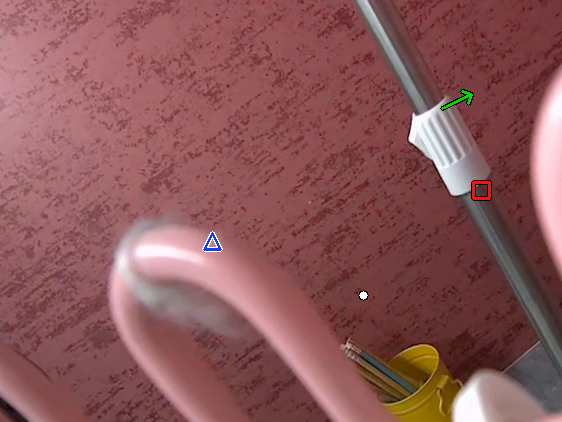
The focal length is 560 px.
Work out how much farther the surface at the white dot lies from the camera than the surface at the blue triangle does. 68.1 cm
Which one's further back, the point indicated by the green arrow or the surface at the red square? the point indicated by the green arrow
